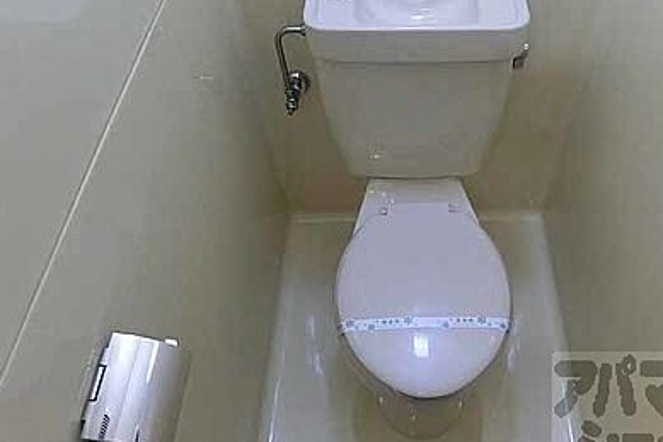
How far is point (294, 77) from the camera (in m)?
1.239
